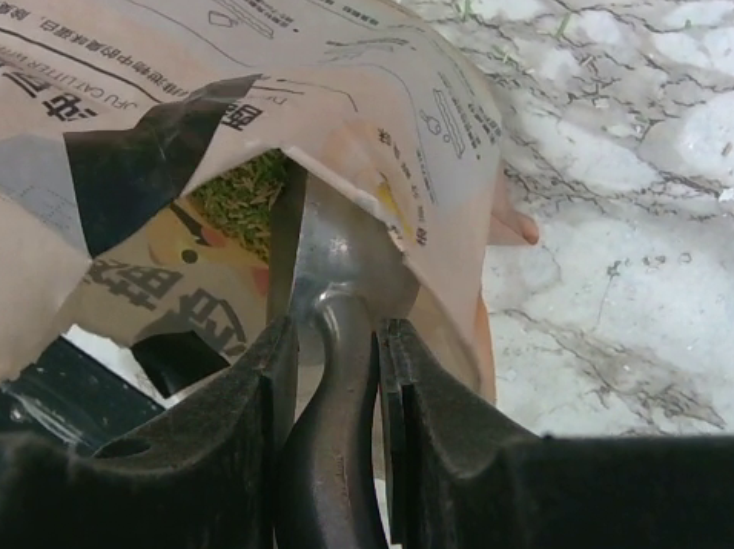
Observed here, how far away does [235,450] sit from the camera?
0.241ft

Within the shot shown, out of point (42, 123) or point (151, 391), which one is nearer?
point (42, 123)

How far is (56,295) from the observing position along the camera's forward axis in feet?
0.37

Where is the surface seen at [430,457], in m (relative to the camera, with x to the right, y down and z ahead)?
(0.007, 0.020, 0.066)

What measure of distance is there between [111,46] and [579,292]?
260 mm

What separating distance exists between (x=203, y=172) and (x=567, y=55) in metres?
0.23

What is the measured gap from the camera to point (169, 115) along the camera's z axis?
148mm

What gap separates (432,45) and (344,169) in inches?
4.18

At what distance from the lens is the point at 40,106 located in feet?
0.50

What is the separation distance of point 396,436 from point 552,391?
27.5cm

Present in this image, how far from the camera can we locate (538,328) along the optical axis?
13.54 inches

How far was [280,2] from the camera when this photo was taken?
8.45 inches

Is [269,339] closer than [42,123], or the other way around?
[269,339]

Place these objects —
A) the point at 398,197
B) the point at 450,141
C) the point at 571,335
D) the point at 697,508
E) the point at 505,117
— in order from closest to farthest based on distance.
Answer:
the point at 697,508, the point at 398,197, the point at 450,141, the point at 505,117, the point at 571,335

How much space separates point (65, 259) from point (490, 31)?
25.5cm

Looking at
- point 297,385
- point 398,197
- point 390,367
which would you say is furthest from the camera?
point 398,197

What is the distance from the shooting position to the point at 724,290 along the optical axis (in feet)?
1.03

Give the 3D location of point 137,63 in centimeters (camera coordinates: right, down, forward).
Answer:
(-6.7, -6.1, 17.3)

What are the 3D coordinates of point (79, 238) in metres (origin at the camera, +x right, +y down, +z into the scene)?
(-0.057, -0.007, 0.119)

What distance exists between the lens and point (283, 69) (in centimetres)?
17.9

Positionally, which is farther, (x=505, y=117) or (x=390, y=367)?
(x=505, y=117)

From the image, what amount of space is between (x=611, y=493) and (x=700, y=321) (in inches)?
13.11

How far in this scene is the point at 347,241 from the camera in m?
0.16
